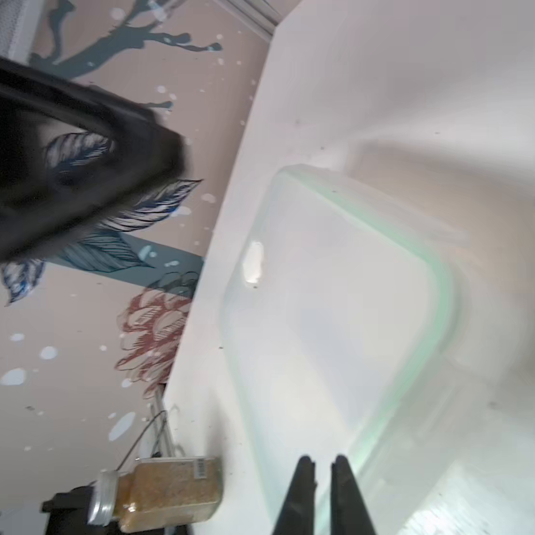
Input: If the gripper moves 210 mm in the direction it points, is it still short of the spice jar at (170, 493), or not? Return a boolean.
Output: false
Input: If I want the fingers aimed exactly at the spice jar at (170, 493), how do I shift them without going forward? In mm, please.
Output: Just 151 mm left and 236 mm down.
